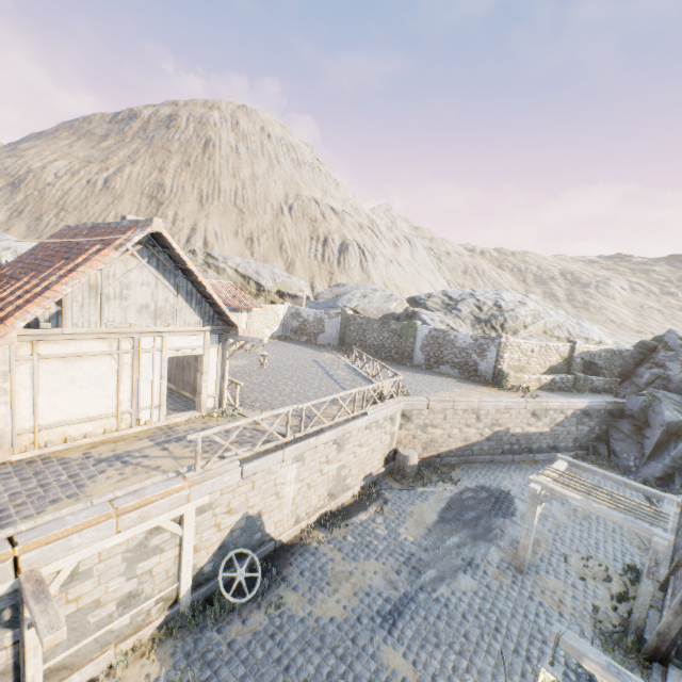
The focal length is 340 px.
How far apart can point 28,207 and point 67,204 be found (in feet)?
17.3

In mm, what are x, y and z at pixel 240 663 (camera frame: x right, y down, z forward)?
(-2153, 6890, 7289)

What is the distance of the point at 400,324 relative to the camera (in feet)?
83.3

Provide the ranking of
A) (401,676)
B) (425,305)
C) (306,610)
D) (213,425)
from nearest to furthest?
(401,676)
(306,610)
(213,425)
(425,305)

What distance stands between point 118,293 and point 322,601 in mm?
9748

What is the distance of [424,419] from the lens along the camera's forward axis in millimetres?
16547

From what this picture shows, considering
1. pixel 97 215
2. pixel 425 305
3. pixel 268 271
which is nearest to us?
pixel 425 305

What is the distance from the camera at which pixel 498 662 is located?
791 cm

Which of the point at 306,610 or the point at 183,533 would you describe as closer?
the point at 183,533

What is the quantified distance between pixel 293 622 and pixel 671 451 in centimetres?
2005

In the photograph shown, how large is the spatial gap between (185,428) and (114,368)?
2.74 m

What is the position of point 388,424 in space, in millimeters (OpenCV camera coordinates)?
(2132, 3760, 15328)

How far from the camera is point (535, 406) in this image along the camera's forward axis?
60.5 feet

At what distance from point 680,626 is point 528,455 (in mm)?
11360

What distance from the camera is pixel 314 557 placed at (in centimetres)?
1037

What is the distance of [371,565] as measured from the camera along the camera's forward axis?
10328 millimetres

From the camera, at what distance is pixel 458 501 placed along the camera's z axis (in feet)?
46.6

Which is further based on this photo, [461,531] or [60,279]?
[461,531]

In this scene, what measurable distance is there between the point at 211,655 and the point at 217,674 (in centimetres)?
42

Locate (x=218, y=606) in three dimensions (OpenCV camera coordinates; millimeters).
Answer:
(-2972, 6475, 8305)

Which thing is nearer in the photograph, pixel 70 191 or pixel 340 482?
pixel 340 482

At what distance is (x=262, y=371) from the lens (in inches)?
733

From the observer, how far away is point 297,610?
863cm
